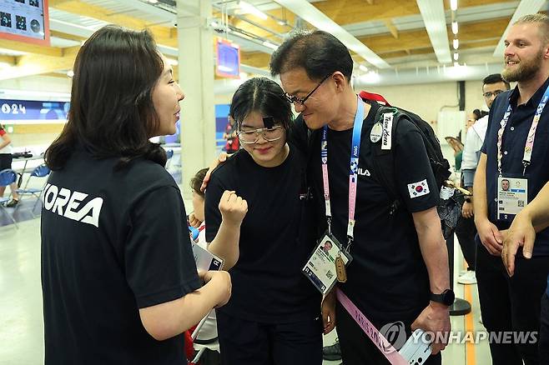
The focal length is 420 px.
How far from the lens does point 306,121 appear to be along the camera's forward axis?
136cm

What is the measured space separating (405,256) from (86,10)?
7.58 meters

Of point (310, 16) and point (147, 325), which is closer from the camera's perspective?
point (147, 325)

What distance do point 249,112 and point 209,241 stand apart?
0.48m

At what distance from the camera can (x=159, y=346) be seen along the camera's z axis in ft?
3.07

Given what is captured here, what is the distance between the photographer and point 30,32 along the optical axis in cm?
357

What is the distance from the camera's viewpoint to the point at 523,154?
162 centimetres

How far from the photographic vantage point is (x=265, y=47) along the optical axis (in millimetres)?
9641

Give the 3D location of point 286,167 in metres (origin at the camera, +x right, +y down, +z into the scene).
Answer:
(0.04, -0.05, 1.47)

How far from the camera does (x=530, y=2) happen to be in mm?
6477

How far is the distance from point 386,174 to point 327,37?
1.54 ft

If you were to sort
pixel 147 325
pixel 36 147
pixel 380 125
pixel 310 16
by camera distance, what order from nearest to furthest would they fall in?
pixel 147 325, pixel 380 125, pixel 310 16, pixel 36 147

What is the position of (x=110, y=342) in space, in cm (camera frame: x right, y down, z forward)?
(-35, 34, 89)

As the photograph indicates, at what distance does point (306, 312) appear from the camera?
1.45 m

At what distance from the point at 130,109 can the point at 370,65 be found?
15.2 metres

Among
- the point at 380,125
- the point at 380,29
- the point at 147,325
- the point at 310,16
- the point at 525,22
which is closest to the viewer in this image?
the point at 147,325

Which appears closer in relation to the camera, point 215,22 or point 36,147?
point 215,22

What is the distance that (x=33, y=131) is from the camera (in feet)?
46.9

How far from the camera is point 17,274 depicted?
14.1 feet

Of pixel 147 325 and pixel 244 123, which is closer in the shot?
pixel 147 325

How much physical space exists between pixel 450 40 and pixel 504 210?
38.3ft

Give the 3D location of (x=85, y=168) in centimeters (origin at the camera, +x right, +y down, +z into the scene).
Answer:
(-40, -3, 89)

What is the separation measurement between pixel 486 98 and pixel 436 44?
23.3 ft
